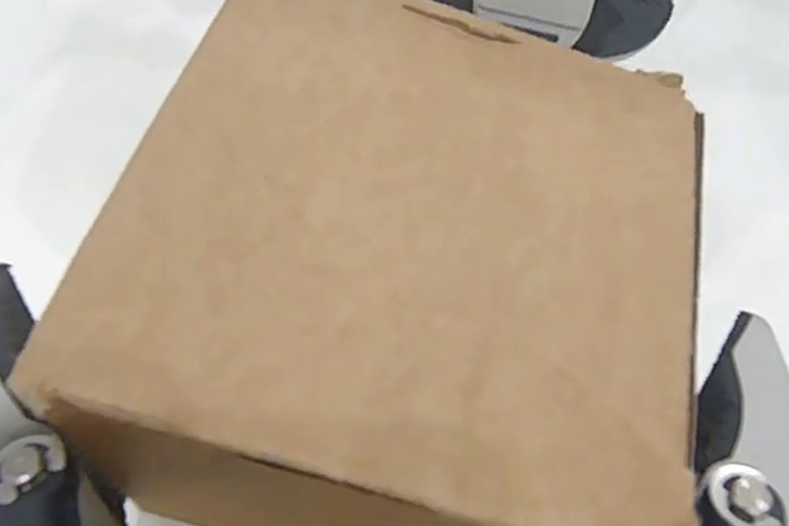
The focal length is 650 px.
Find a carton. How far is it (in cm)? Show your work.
Pixel: (397, 270)
Edges: (113, 192), (693, 390)
Size in pixels = √((693 - 113)² + (390 - 192)²) = 613 px
True size ≈ 8.3 cm
Depth = focal length · true size / size in pixels = 650 · 8.3 / 613 = 8.8 cm
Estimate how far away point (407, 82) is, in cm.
10.0
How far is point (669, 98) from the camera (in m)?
0.111
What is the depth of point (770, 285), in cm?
19.9
